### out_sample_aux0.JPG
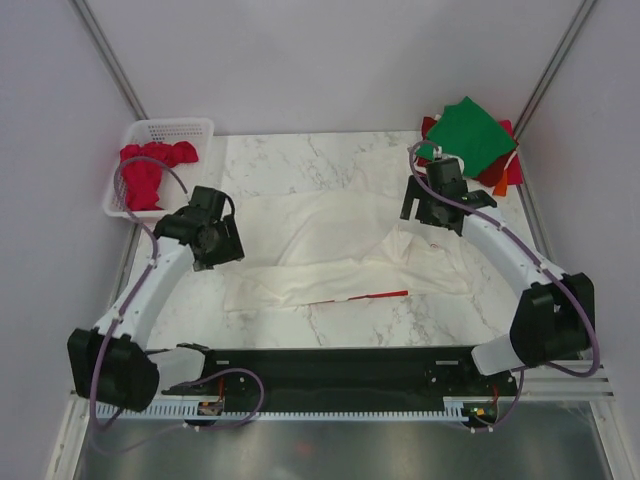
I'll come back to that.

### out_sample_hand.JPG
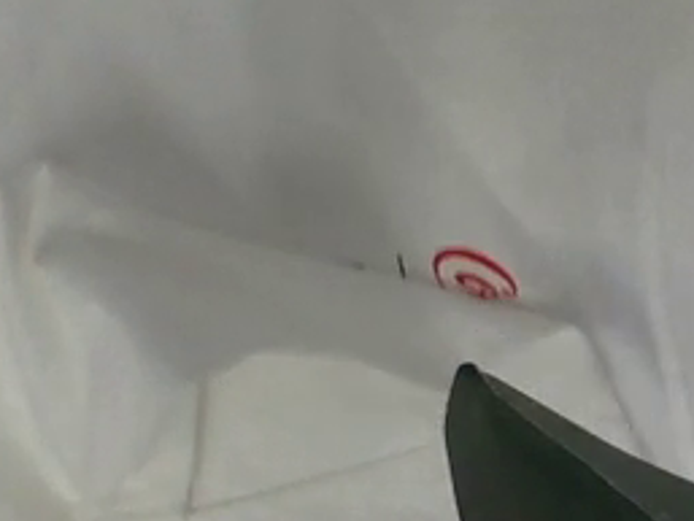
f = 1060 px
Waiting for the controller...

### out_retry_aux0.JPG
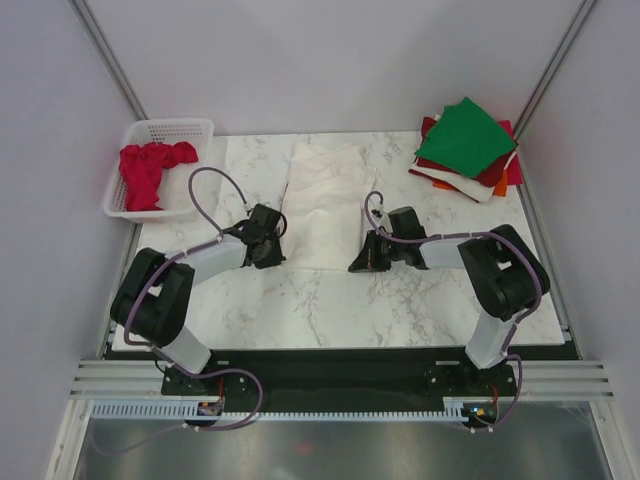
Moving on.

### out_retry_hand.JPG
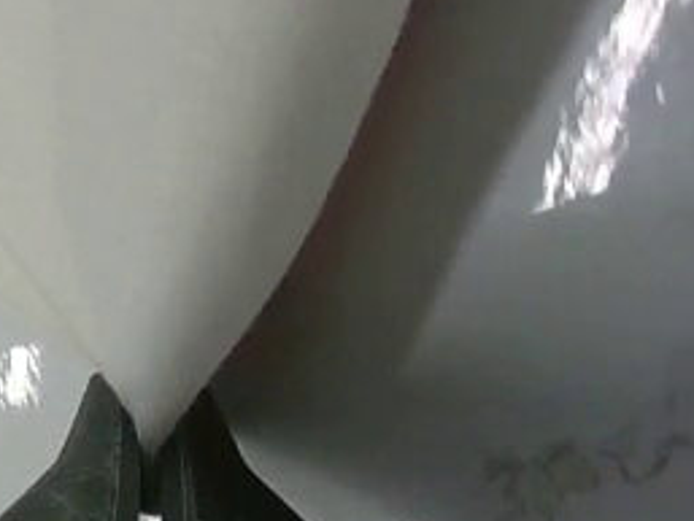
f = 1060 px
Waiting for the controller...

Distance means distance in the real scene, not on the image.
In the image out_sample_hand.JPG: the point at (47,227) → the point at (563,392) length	141 mm
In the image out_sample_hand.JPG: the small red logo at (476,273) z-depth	277 mm
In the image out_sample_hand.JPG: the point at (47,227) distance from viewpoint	273 mm
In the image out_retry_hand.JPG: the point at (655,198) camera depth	101 mm
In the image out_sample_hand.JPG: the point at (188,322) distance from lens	278 mm
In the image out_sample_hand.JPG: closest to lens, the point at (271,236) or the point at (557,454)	the point at (557,454)
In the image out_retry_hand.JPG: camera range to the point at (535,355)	114 mm
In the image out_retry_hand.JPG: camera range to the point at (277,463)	145 mm
